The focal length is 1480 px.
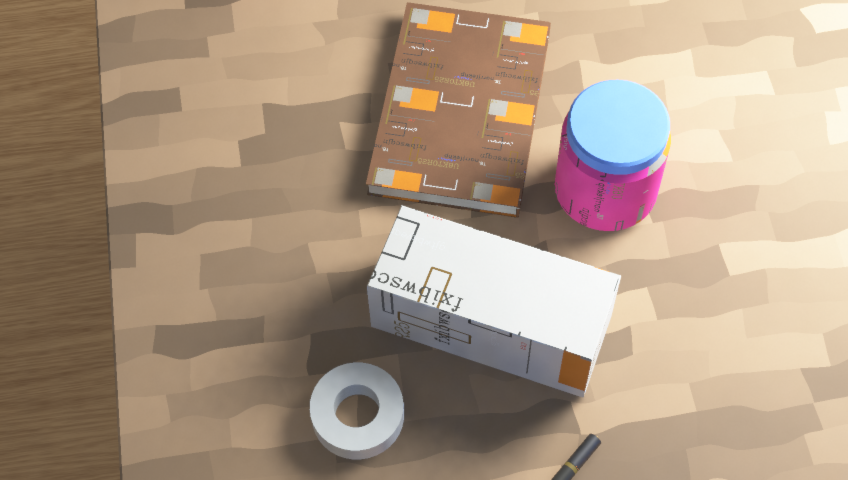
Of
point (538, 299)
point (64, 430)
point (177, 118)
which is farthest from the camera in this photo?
point (64, 430)

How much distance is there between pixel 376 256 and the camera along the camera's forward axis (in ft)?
3.620

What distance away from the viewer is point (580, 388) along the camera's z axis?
103.6cm

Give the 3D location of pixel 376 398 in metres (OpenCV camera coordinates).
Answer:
(-0.033, 0.112, 1.040)

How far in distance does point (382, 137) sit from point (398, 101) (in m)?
0.035

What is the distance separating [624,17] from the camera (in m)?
1.201

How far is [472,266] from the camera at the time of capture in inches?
40.20

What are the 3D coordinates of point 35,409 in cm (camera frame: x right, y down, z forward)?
(-54.3, 23.7, 206.3)

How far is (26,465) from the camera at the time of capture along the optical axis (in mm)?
2025

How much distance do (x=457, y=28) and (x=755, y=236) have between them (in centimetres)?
28.6

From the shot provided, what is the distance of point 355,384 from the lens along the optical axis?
40.79 inches

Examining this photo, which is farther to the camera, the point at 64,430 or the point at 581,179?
the point at 64,430

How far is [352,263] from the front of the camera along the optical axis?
3.612 ft

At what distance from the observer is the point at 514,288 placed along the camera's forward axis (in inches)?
39.88

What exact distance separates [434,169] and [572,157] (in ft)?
0.393

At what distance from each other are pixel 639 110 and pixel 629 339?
166 mm

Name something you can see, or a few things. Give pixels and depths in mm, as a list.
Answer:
- book (460, 110): 1141 mm
- box (492, 300): 1009 mm

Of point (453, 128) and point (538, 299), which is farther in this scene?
point (453, 128)
